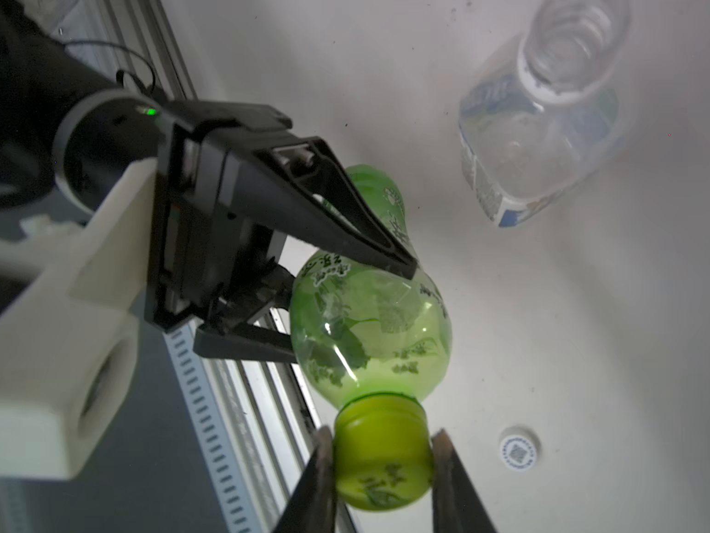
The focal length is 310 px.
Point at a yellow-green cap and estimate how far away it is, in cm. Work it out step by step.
Position in the image: (383, 457)
Edge pixels: (333, 455), (430, 448)
Size in the image = √((430 - 333)² + (455 - 448)²) = 97 px
Physical size ≈ 2.7 cm
Depth = focal length × physical size / size in the image = 310 × 2.7 / 97 = 8.6 cm
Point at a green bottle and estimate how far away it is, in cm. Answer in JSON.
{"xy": [371, 328], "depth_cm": 10.7}
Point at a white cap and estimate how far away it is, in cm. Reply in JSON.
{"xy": [518, 449], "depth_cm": 26.9}
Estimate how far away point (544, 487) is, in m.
0.264
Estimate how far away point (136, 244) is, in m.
0.112
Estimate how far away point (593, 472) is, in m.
0.254
